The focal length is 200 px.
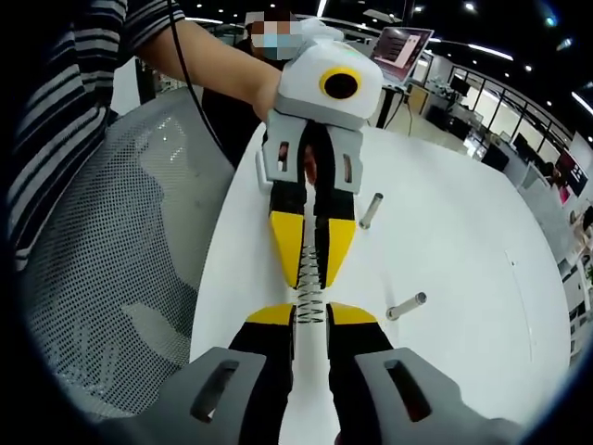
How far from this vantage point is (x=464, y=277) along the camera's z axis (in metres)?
0.220

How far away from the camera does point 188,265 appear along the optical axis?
21.1 centimetres

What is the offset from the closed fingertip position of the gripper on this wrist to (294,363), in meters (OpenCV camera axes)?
(-0.013, 0.072, 0.021)

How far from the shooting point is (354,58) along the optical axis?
0.092 meters

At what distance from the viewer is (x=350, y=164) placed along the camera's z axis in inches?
5.78

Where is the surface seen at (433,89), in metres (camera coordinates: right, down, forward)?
(3.128, -3.154, 3.196)

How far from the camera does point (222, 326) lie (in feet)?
0.529

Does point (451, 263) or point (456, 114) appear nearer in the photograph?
point (451, 263)

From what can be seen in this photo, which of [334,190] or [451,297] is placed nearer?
[334,190]

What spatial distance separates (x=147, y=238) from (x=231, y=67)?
222mm

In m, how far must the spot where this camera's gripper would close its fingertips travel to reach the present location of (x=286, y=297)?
0.072

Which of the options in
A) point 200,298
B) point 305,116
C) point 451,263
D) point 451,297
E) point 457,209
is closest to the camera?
point 305,116

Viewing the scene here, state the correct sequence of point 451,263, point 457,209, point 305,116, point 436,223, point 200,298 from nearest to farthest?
point 305,116, point 200,298, point 451,263, point 436,223, point 457,209

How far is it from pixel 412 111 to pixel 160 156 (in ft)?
16.831

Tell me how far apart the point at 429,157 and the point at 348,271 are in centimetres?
47.4

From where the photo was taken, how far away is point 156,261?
0.174 metres

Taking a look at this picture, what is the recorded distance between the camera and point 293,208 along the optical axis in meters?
0.128

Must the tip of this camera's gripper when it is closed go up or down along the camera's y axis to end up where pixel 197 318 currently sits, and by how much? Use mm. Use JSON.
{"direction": "down", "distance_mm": 39}

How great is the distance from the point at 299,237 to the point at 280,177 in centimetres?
4.2

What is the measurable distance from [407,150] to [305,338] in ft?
1.690

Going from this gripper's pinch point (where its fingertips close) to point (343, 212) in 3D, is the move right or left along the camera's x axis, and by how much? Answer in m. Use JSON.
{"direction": "right", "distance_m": 0.024}

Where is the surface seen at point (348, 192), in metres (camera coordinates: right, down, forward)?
(0.033, -0.020, 0.142)

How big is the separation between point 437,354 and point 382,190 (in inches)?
10.92

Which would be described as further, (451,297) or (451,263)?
(451,263)

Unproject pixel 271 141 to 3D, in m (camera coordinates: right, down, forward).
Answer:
(-0.023, -0.056, 0.132)

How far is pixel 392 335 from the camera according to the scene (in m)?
0.169

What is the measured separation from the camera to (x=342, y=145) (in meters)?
0.147
